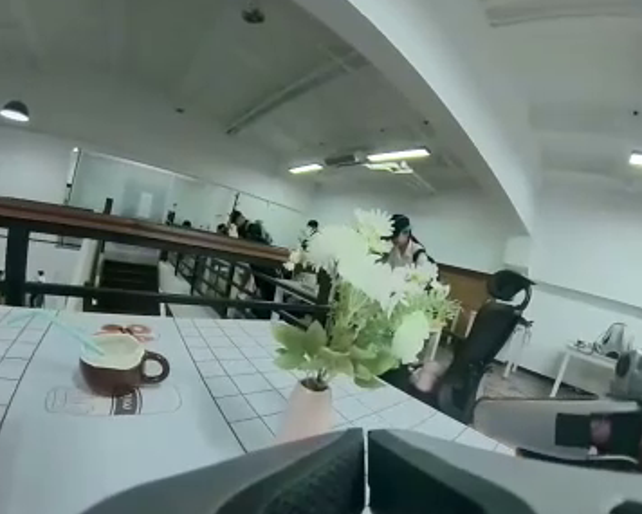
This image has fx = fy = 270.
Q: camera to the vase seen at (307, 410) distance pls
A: 0.25m
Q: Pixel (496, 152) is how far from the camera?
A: 2.20m
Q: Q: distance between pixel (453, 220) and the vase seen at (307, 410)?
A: 4.83m
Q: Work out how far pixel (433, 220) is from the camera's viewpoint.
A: 4.69m
